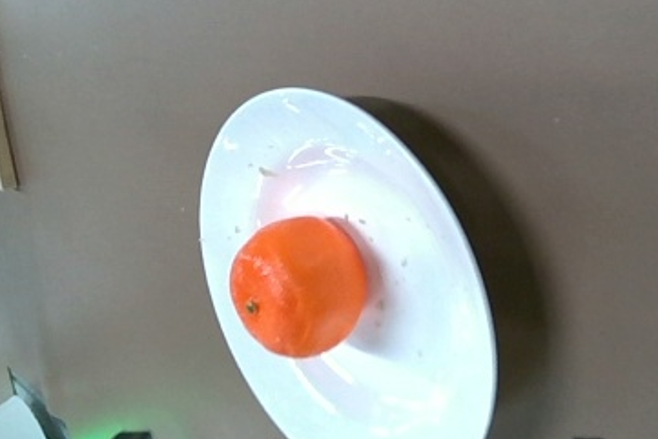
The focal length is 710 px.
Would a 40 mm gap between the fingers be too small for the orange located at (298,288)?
Yes
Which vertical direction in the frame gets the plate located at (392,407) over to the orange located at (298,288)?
Up
